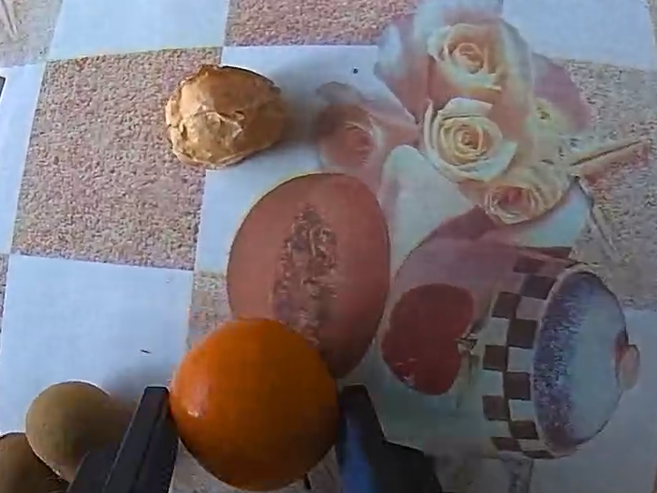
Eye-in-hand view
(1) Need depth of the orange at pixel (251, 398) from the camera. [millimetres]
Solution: Roughly 100 millimetres from the viewpoint.
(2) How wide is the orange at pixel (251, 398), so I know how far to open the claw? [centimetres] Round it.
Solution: I'd estimate 3 centimetres.
